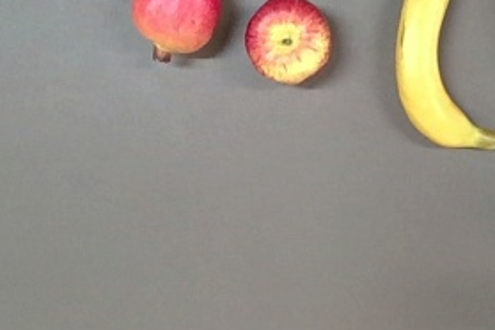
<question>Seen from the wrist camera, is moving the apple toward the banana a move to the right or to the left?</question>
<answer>right</answer>
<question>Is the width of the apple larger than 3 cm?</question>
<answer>yes</answer>
